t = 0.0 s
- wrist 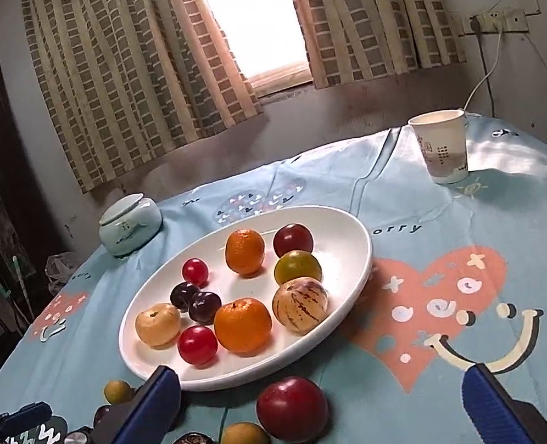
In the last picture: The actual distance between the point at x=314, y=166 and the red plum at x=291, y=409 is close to 484 mm.
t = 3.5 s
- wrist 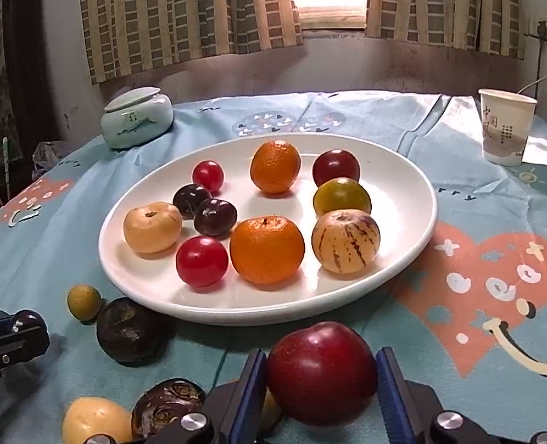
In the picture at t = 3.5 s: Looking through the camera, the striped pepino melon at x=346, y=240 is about 184 mm away.
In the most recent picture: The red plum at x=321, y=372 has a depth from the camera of 101 mm.
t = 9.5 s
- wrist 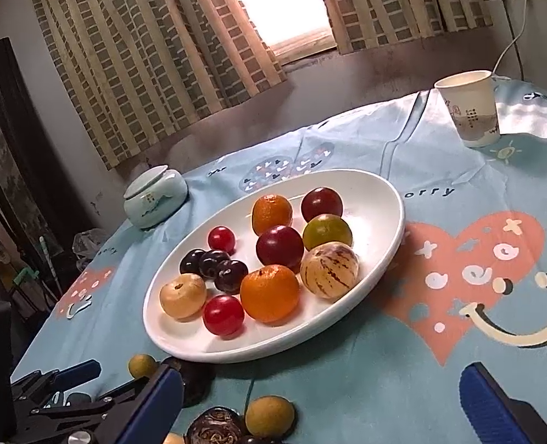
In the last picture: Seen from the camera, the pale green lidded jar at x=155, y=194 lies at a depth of 616 mm.
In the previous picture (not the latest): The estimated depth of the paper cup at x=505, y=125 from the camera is 302 mm.
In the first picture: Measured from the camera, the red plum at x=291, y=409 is 161 mm away.
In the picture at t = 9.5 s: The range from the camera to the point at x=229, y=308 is 249 mm.
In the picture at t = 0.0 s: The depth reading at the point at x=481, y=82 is 898 mm.
